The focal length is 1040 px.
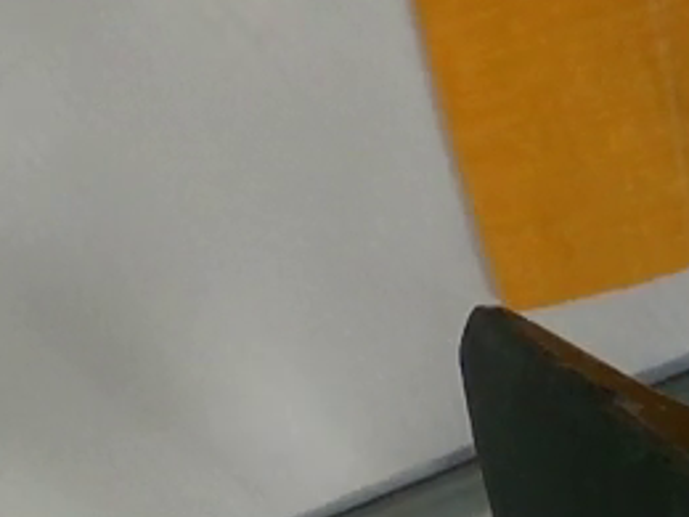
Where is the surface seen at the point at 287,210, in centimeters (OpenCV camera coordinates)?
(-1.5, -1.2, 26.0)

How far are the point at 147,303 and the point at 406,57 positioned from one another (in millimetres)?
96

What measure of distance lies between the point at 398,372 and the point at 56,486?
11.3 centimetres

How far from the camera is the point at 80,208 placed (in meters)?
0.253

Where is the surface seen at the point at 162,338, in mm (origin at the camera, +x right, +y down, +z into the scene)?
(-50, 22, 282)

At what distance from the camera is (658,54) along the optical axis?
23.6 centimetres

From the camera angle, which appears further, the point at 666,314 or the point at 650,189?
the point at 666,314

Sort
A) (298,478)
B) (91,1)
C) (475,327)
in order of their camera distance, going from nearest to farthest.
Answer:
(475,327) → (91,1) → (298,478)

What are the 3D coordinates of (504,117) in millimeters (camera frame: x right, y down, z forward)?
(36, -32, 245)

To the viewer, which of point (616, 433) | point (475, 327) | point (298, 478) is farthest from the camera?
point (298, 478)

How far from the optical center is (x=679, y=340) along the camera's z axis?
296 millimetres

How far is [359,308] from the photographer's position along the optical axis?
0.923ft

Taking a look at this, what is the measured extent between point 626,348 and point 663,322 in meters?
0.012

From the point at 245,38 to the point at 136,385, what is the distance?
0.372 feet

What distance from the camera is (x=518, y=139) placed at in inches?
9.79

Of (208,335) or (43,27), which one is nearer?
(43,27)

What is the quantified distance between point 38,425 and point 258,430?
0.213 ft

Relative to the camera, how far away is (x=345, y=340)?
288mm

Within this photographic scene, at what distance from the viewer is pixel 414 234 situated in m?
0.268

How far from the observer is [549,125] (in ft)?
0.808

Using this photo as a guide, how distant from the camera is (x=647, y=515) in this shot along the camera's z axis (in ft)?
0.330

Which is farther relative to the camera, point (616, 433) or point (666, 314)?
point (666, 314)

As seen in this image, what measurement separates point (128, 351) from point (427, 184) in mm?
95
